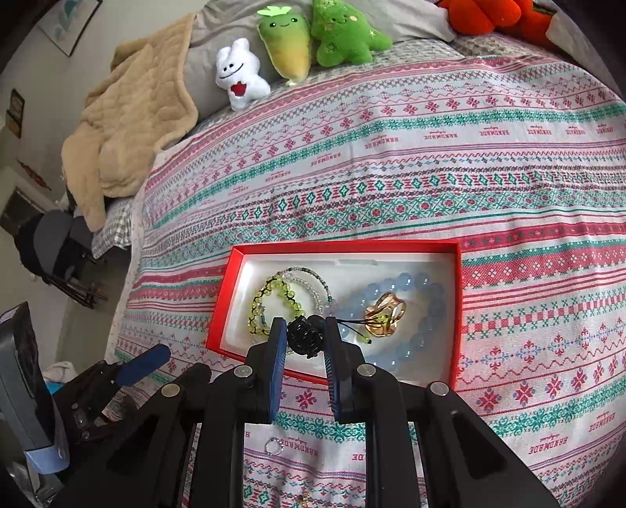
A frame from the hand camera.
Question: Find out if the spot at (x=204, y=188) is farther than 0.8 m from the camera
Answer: No

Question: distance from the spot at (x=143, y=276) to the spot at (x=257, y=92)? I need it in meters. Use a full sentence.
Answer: From the spot at (x=143, y=276) to the spot at (x=257, y=92) it is 0.460 m.

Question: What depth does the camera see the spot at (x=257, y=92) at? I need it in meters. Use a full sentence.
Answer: The camera depth at the spot at (x=257, y=92) is 0.440 m.

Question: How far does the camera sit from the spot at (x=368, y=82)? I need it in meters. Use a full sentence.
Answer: From the lens, the spot at (x=368, y=82) is about 0.255 m away.

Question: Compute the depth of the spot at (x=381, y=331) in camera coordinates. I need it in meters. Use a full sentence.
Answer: In camera coordinates, the spot at (x=381, y=331) has a depth of 0.141 m.

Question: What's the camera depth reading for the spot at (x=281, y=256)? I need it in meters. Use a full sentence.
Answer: Seen from the camera, the spot at (x=281, y=256) lies at a depth of 0.195 m.

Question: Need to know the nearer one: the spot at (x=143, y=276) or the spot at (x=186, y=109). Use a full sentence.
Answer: Of the spot at (x=143, y=276) and the spot at (x=186, y=109), the camera is closer to the spot at (x=143, y=276).

